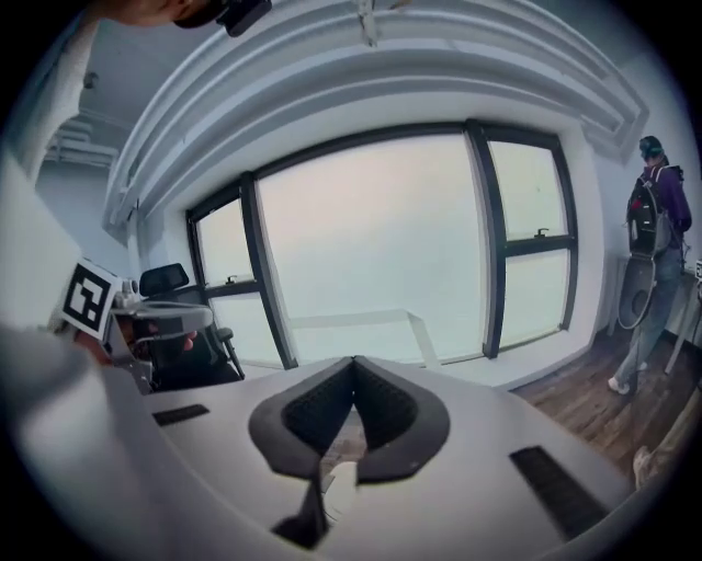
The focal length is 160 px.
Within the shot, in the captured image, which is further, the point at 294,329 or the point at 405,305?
the point at 294,329

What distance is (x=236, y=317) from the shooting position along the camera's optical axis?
1372 millimetres

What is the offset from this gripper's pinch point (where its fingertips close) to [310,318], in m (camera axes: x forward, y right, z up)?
(1.141, -0.326, -0.280)

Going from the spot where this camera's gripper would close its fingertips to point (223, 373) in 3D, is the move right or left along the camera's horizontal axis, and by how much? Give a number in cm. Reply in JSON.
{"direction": "left", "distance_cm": 80.6}

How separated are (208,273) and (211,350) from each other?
92.4cm

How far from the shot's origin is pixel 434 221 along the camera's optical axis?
98.7 cm

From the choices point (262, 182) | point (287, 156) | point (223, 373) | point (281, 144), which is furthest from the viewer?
point (262, 182)

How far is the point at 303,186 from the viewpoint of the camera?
1082 millimetres

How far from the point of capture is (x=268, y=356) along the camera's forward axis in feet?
4.536

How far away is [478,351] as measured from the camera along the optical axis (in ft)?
3.491

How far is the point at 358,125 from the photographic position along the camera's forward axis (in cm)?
82.9

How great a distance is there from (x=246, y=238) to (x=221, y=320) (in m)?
0.989

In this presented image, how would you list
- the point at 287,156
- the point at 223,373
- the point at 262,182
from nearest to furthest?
the point at 223,373
the point at 287,156
the point at 262,182

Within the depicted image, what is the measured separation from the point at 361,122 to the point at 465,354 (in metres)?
1.788

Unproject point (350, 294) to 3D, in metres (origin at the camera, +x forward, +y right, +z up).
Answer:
(1.161, -0.022, -0.130)

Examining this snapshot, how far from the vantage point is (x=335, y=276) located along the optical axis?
45.58 inches

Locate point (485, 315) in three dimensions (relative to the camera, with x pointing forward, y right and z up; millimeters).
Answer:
(1017, 972, -290)

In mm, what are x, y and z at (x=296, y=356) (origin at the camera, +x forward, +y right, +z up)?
(1343, -506, -720)

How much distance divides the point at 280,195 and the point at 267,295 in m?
0.768

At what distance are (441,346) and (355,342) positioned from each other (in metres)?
0.658

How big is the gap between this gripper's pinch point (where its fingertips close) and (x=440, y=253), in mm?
1097

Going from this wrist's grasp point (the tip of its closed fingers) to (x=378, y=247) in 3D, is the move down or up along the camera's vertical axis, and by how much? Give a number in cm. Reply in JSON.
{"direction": "up", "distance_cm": 24.3}

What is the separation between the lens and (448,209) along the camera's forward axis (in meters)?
0.957

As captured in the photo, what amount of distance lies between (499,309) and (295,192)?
1.675 metres

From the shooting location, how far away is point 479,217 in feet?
3.029

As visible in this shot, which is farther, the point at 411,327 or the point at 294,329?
the point at 294,329
